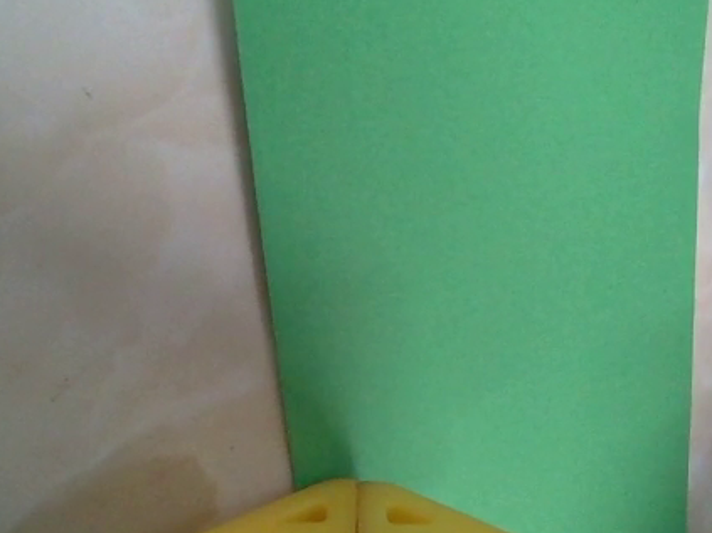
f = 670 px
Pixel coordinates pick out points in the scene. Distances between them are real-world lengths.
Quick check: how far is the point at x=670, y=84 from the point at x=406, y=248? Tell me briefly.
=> approx 6.7 cm
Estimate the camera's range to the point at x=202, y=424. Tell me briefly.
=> Looks like 7.9 cm.
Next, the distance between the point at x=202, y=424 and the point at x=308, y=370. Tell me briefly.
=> roughly 1.5 cm
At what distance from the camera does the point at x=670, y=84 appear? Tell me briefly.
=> Close to 12.2 cm.
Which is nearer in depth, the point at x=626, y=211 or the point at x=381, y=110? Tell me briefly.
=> the point at x=381, y=110
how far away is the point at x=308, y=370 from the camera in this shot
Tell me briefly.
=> About 8.6 cm from the camera.
